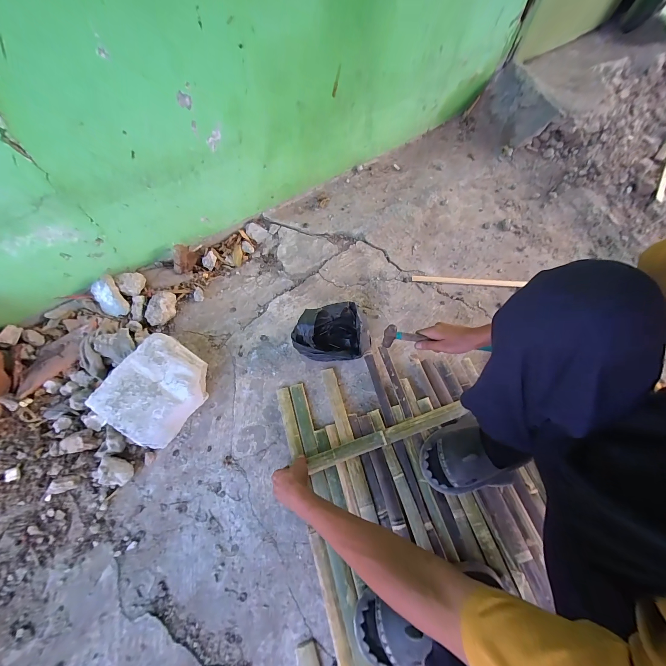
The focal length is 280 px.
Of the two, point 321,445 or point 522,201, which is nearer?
point 321,445

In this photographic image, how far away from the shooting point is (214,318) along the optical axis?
0.84 m

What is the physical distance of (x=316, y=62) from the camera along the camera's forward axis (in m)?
0.69

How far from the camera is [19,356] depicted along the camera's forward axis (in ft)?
2.49

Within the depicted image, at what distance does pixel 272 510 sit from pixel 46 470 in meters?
0.56

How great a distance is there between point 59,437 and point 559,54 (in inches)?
90.79

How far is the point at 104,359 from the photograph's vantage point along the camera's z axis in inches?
30.00

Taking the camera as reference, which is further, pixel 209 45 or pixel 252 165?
pixel 252 165

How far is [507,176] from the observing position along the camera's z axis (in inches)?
40.69

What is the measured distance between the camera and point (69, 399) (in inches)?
28.46

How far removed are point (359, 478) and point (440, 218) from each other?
855 mm

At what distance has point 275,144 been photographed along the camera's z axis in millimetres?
816

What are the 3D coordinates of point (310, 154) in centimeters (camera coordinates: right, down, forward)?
(-7.2, -58.1, 91.2)

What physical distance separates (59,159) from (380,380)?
0.85 meters

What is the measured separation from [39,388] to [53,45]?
737 millimetres

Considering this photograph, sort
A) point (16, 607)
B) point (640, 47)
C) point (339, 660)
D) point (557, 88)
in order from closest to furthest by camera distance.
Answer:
point (339, 660) < point (16, 607) < point (557, 88) < point (640, 47)

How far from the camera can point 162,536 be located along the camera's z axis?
650 mm

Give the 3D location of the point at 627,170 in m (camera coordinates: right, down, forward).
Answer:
(1.056, -0.585, 1.006)

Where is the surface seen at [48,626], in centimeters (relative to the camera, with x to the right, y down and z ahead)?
(-59.4, 61.2, 58.6)

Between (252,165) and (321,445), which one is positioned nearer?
(321,445)

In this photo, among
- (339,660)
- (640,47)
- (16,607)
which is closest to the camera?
(339,660)

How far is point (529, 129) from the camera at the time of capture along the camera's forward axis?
39.03 inches

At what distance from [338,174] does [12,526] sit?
4.358ft
